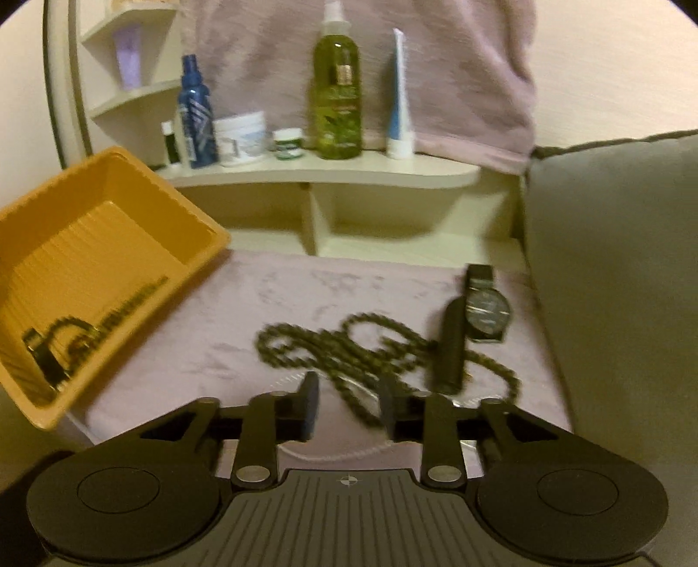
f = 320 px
1. Is the camera more than 60 centimeters away from the white cream jar at (240, 138)? Reply YES or NO.
NO
2. How far from the camera would you say the cream shelf at (349, 175) is (cm)? Reply in plain English.
About 30.8 centimeters from the camera.
3. quick q: the point at (287, 374) under 35 centimeters from the cam? Reply YES or NO.
YES
4. Distance, the dark-faced wristwatch at (486, 308) to the blue spray bottle at (196, 118) (cm)? Reply in plain English.
The distance is about 40.2 centimeters.
5. does the blue spray bottle at (196, 118) exceed 60 centimeters in distance from the camera
Reply YES or NO.
NO
6. depth from camera for the blue-and-white tube at (401, 100)
(Unit: cm) Reply in plain English.
The depth is 28.8 centimeters.
